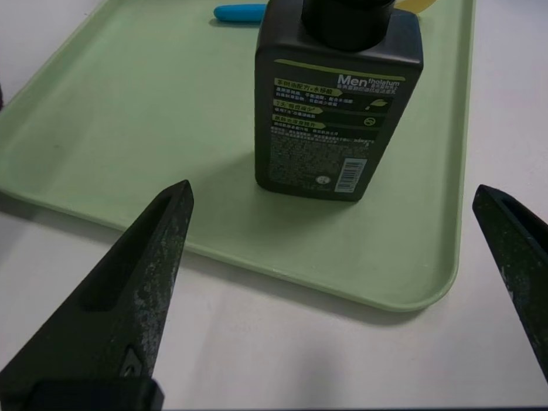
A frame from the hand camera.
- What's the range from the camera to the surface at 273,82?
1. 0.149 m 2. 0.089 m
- 1
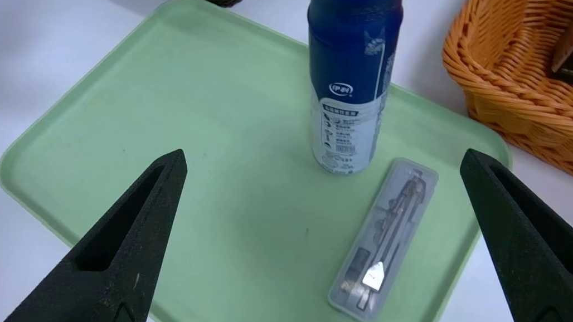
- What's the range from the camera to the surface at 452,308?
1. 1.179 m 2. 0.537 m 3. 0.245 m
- 3
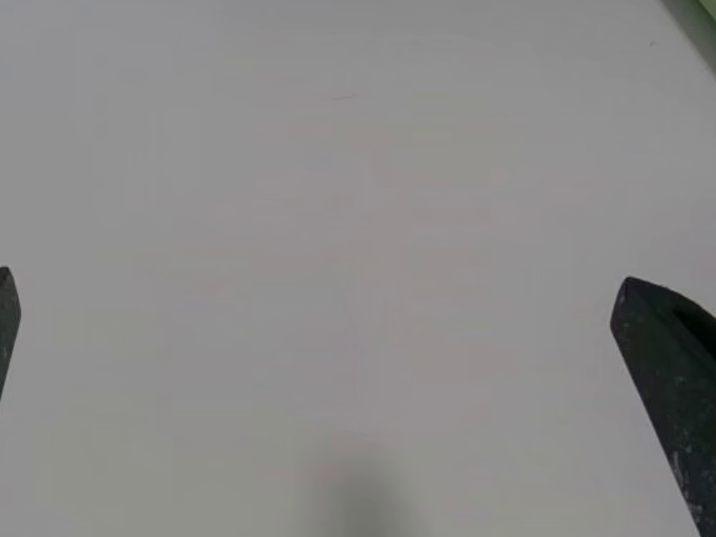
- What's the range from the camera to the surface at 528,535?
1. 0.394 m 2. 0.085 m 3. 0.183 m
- 3
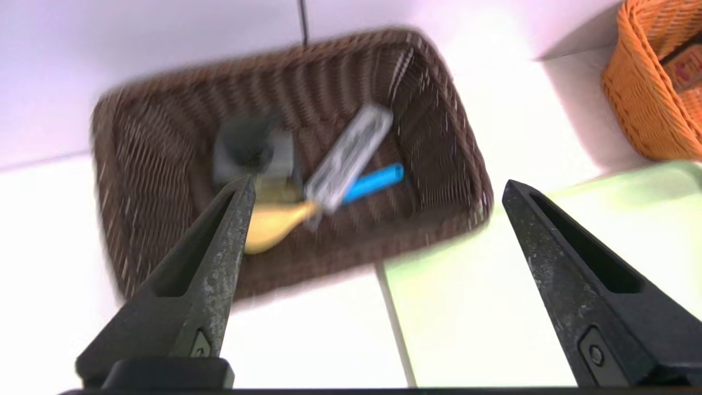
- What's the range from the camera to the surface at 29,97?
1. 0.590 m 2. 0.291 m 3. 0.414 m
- 2
